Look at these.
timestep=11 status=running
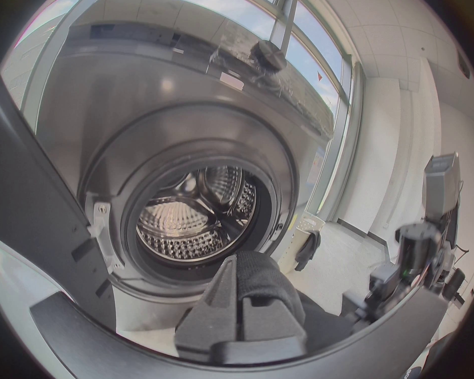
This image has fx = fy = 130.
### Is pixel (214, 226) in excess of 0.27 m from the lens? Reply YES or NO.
YES

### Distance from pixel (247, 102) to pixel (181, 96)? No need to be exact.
Approximately 0.09 m.

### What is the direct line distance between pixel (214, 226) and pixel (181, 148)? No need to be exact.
approx 0.51 m

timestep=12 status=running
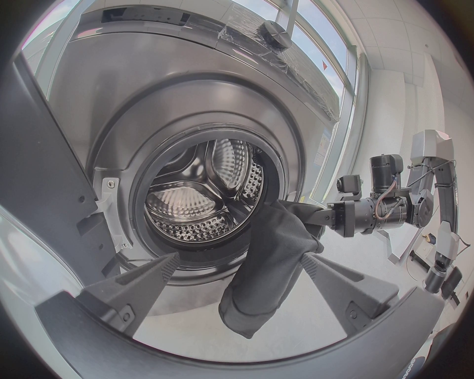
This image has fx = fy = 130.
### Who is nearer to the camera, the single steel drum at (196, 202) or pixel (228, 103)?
Pixel (228, 103) is the nearer one.

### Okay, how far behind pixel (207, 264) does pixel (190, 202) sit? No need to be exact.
0.24 m.

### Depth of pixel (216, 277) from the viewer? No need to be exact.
0.32 m from the camera.

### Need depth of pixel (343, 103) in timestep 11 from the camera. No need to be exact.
Pixel (343, 103) in timestep 11 sits about 1.49 m away.

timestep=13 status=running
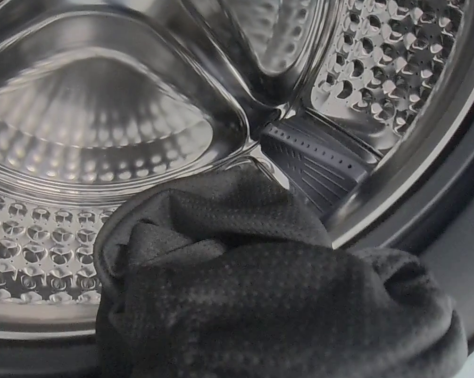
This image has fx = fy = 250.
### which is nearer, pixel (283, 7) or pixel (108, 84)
That's pixel (108, 84).

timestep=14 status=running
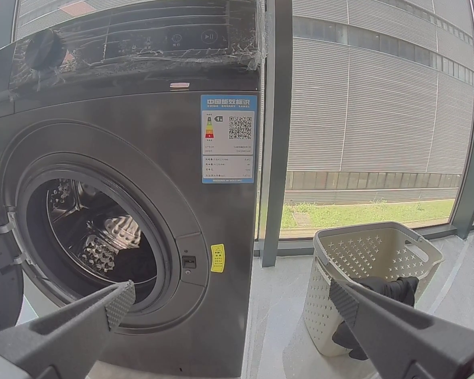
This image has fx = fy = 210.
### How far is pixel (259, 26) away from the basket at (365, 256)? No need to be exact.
Close to 0.81 m.

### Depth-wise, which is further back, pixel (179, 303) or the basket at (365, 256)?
Probably the basket at (365, 256).

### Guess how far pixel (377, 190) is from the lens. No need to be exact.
1.03 m.

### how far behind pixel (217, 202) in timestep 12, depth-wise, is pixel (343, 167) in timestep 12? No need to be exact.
About 1.05 m further away.

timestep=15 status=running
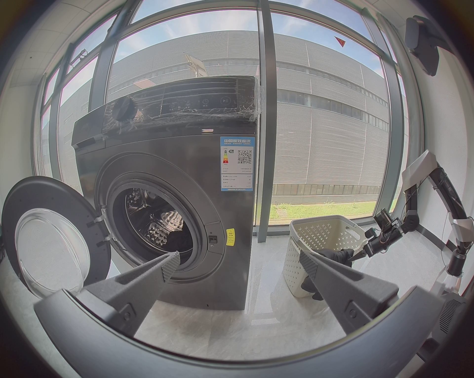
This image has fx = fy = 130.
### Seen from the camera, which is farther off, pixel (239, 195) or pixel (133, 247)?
Pixel (133, 247) is further.

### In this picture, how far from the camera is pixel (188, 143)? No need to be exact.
Roughly 0.24 m from the viewpoint.

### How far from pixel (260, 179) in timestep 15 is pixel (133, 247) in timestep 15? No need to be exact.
About 0.77 m apart.

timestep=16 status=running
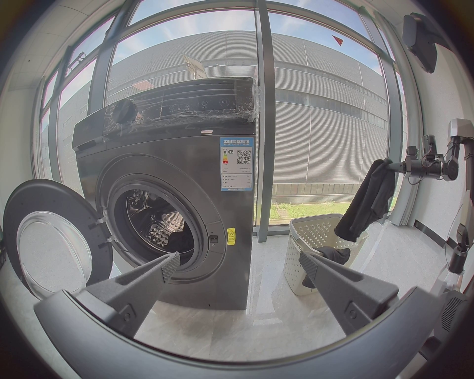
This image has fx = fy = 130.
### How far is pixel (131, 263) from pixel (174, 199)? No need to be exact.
Roughly 0.39 m.

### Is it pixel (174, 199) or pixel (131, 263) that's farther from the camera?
Looks like pixel (131, 263).

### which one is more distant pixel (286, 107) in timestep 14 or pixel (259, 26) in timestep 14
It would be pixel (286, 107) in timestep 14.

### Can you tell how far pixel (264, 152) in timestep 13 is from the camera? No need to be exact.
Somewhere near 0.33 m.

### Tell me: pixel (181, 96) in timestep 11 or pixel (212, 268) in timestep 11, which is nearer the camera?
Pixel (181, 96) in timestep 11 is closest.

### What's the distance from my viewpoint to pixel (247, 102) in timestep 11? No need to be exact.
Approximately 0.17 m.

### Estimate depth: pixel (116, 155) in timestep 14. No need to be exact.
Roughly 0.25 m from the viewpoint.

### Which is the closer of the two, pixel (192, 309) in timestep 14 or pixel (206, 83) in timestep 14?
The nearer one is pixel (206, 83) in timestep 14.

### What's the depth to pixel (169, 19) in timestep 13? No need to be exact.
0.21 m.

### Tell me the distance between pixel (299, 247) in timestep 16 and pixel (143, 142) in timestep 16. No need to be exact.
0.64 m or so.

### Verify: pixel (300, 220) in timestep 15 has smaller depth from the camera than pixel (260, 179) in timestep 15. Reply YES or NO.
YES

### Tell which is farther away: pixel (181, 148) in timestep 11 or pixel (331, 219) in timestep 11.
Pixel (331, 219) in timestep 11 is deeper.

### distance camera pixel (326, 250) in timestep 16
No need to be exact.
Approximately 0.38 m.

